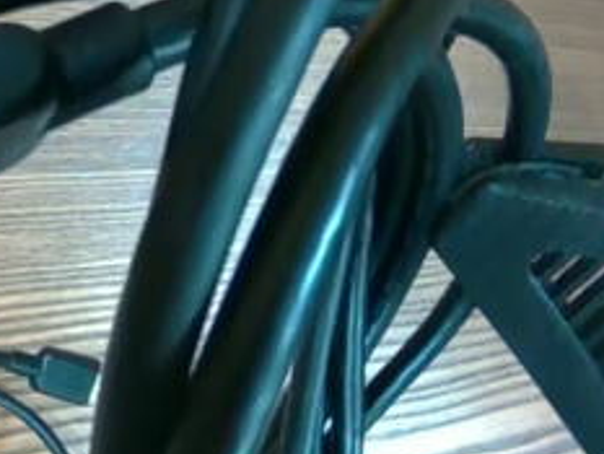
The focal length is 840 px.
Input: Distance from camera to the point at x=581, y=294: does it exceed 30 cm?
Output: no
Input: Determine whether the point at x=594, y=172 is located at a distance greater than 30 cm from the camera.
Output: no
Input: Estimate the distance between the camera and the point at x=55, y=398.
Output: Estimated at 32.3 cm.
Input: Depth of the point at x=94, y=322 from the viewer?
Output: 33.3 cm.
Input: How far is the point at x=81, y=255 from the point at x=594, y=172?
Output: Around 22.6 cm, point to point.
Input: dist the point at x=600, y=450 to the point at x=55, y=398?
Output: 22.4 cm
